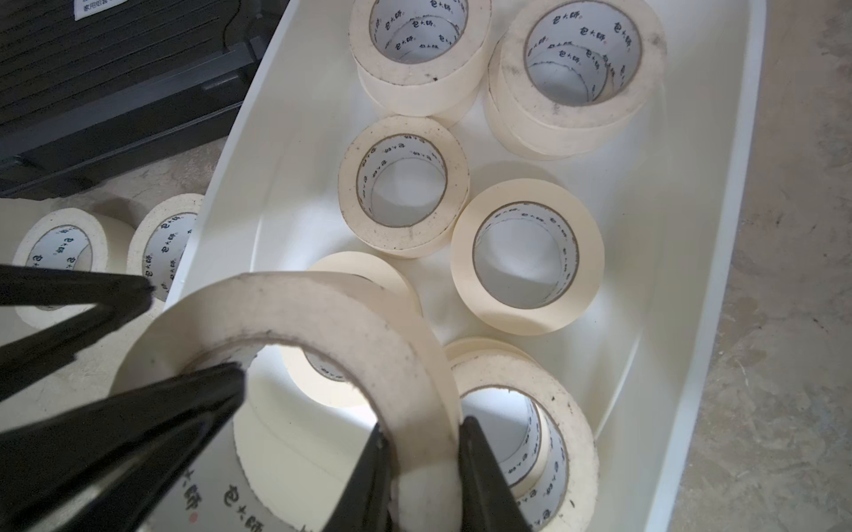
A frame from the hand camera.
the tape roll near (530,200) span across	115 mm.
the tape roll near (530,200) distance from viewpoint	240 mm.
